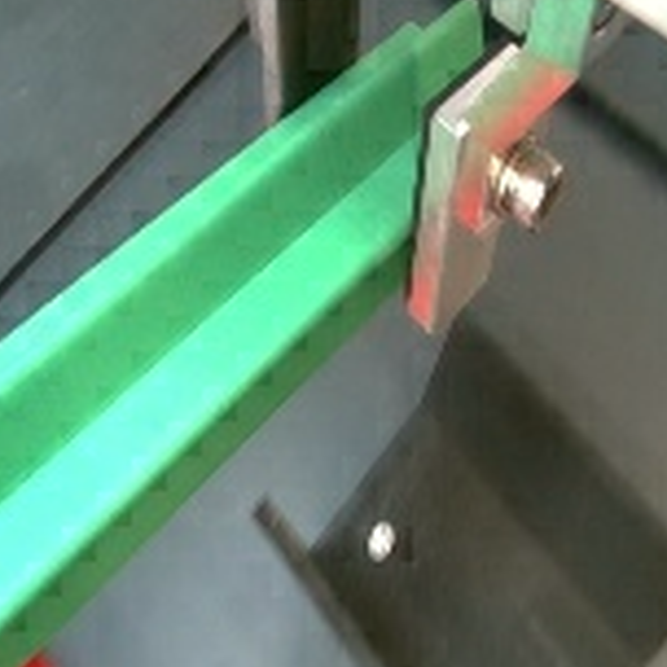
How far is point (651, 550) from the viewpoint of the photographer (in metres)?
0.25

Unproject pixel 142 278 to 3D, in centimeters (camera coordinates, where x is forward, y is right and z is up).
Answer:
(11.5, -3.2, 0.7)

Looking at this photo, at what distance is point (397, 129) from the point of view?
146mm

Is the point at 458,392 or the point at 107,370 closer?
the point at 107,370

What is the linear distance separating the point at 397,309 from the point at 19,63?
225mm

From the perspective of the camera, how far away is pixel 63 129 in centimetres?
38.1

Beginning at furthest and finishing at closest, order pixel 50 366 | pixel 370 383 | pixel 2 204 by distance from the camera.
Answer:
pixel 2 204 → pixel 370 383 → pixel 50 366

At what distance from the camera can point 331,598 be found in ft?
0.79

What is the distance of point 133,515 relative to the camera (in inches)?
4.40

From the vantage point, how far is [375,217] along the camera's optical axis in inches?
5.46

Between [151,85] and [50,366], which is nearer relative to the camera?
[50,366]

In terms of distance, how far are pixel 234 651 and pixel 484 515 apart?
117 mm

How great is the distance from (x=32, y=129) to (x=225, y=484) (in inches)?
7.30

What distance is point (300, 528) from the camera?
310 mm

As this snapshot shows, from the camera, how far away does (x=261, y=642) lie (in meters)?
0.30

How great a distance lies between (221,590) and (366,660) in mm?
98

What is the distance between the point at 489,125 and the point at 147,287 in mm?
62

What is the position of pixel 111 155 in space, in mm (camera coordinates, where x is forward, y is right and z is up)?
(393, -127, 76)

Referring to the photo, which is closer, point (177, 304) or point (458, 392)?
point (177, 304)

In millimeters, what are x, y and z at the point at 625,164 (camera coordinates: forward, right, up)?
(339, 143, 62)

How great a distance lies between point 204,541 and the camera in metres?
0.32

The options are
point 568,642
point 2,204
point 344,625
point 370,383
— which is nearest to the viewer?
point 344,625

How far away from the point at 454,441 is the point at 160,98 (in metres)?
0.23
